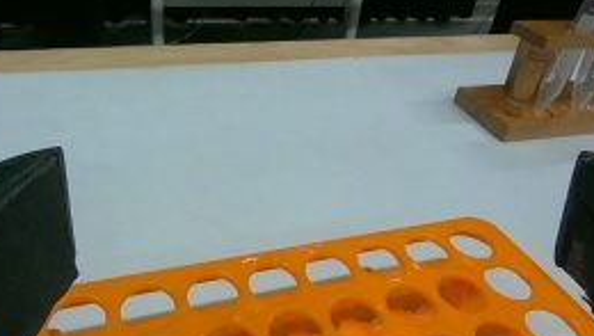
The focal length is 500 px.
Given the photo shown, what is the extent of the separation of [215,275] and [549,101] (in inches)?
13.12

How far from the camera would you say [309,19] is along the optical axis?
238.4cm

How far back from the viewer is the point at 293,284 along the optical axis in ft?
0.628

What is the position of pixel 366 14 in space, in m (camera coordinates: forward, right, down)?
(2.504, 0.349, -0.774)

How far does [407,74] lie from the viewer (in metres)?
0.485

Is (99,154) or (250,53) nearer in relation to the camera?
(99,154)

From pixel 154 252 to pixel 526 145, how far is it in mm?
296

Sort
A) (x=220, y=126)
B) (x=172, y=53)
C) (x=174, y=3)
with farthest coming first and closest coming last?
(x=174, y=3) > (x=172, y=53) > (x=220, y=126)

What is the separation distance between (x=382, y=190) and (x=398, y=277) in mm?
132

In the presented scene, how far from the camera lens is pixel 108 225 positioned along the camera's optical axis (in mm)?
264

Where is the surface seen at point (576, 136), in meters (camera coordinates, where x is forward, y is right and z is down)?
(0.418, 0.228, -0.026)

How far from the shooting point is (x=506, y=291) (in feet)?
0.698

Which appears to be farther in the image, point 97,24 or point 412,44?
point 97,24

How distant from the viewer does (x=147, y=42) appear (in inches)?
78.82

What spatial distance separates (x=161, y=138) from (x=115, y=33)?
6.307ft

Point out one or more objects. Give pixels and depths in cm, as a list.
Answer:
- orange rack (332, 321): 17.8 cm

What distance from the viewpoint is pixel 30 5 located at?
5.715 feet

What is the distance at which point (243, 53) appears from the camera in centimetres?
53.0
